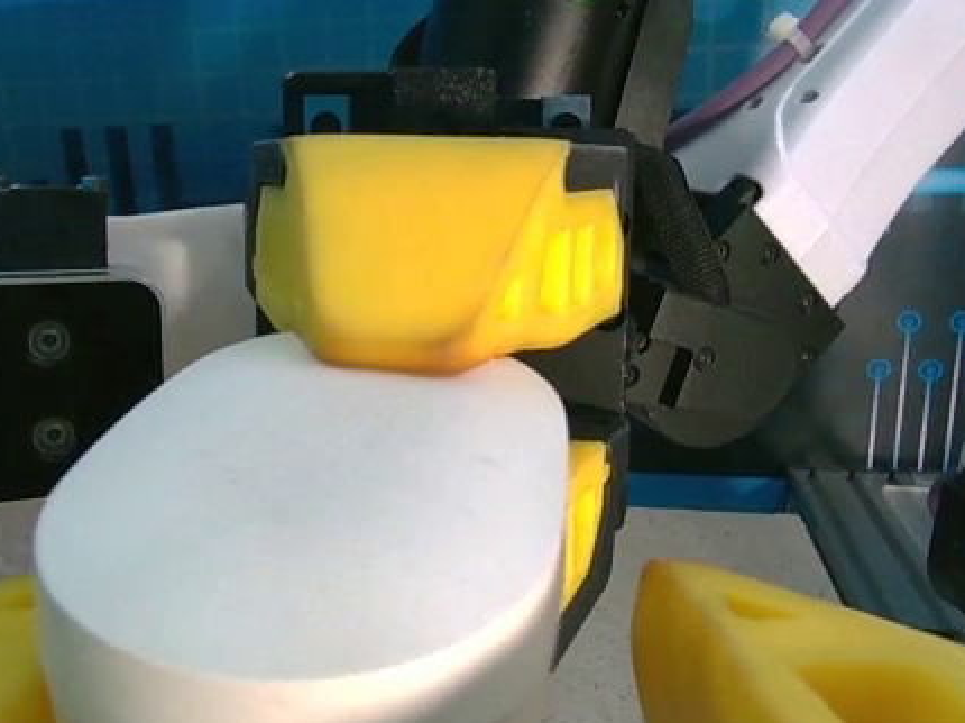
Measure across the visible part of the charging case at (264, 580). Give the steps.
Real size ≈ 3.7 cm
Edges: (39, 580), (562, 580)
Apparent size = 562 − 39 = 523 px
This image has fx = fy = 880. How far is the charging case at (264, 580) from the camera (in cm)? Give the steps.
Depth = focal length × real size ÷ apparent size = 880 × 3.7 ÷ 523 = 6.2 cm
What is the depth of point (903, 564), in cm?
57.0
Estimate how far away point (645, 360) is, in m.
0.23
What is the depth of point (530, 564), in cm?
6.3
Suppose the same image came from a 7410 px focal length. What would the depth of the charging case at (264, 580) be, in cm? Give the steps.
Depth = focal length × real size ÷ apparent size = 7410 × 3.7 ÷ 523 = 52.4 cm
